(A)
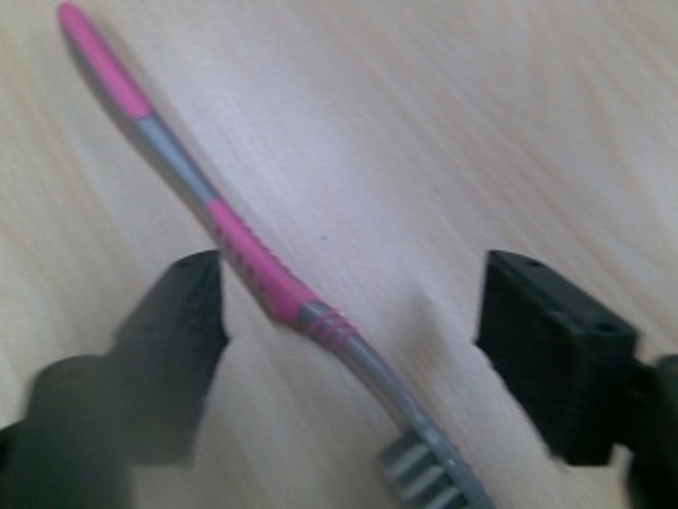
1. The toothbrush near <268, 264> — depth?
That's 12.2 centimeters.
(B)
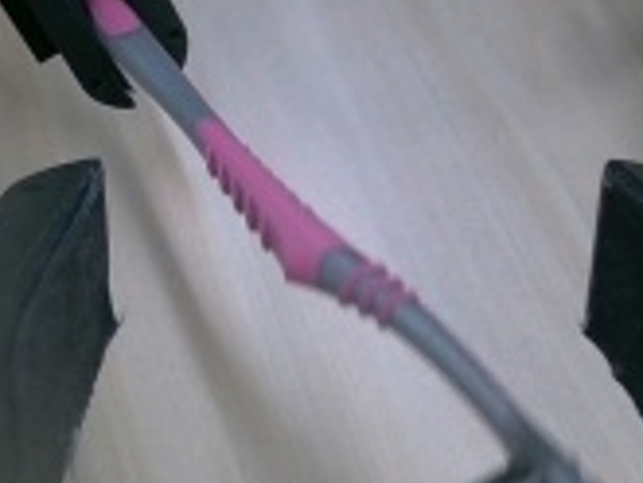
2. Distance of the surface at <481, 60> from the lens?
Its depth is about 23.6 centimeters.
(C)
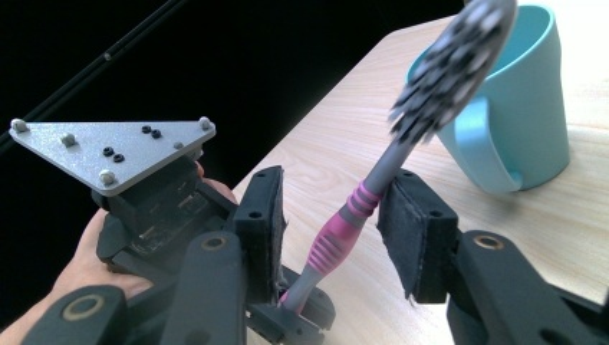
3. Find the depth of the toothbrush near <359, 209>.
8.9 centimeters, roughly.
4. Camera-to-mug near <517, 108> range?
Roughly 17.3 centimeters.
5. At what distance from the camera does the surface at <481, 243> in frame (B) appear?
21.9 centimeters from the camera.
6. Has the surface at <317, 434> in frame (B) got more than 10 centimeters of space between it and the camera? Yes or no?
Yes.
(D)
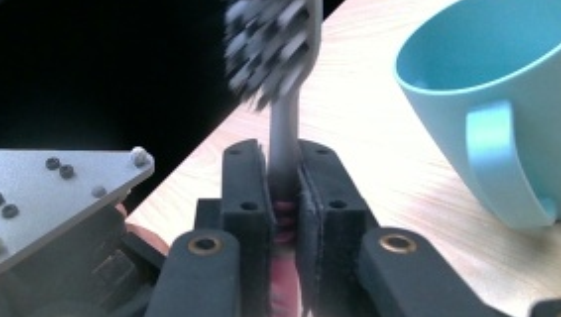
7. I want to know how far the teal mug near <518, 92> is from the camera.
17.8 centimeters or so.
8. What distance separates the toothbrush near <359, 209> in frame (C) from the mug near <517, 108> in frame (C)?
That's roughly 14.1 centimeters.
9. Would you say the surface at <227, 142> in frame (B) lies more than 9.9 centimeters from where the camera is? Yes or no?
Yes.
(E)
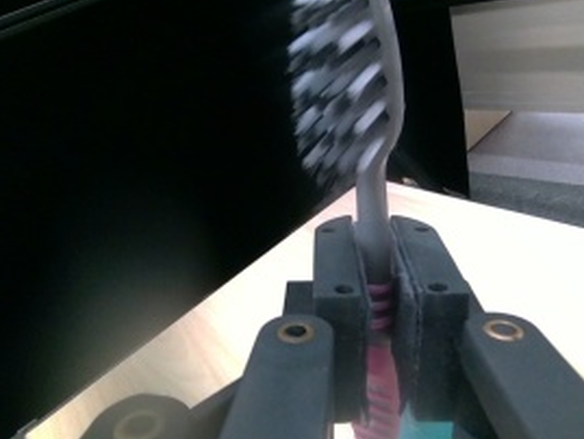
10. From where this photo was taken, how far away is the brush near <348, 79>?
It's 8.0 centimeters away.
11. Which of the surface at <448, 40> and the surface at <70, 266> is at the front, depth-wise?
The surface at <70, 266>, it seems.
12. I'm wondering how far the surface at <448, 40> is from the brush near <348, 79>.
~138.3 centimeters
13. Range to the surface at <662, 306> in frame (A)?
Estimated at 13.9 centimeters.
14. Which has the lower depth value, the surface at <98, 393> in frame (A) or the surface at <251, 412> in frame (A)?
That's the surface at <98, 393> in frame (A).
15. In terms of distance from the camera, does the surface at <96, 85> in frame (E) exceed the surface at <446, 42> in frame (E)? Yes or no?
No.
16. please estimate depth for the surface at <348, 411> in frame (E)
Roughly 8.3 centimeters from the viewpoint.
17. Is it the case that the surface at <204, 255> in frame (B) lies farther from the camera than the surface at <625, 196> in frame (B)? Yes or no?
Yes.
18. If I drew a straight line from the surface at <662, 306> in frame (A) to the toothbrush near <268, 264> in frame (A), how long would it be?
Best guess: 11.5 centimeters.
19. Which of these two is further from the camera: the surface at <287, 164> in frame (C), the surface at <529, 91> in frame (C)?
Looks like the surface at <287, 164> in frame (C).
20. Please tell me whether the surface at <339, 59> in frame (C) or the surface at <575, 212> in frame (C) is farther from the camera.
The surface at <339, 59> in frame (C), by depth.
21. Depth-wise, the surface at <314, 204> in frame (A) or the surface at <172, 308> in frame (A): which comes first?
Looks like the surface at <172, 308> in frame (A).
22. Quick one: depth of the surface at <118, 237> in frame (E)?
It's about 114.8 centimeters away.
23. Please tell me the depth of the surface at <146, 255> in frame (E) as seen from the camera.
Looks like 117.9 centimeters.
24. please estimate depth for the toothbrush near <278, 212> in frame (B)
Maybe 14.0 centimeters.
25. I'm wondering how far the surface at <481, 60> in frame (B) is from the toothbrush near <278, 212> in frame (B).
About 11.8 centimeters apart.
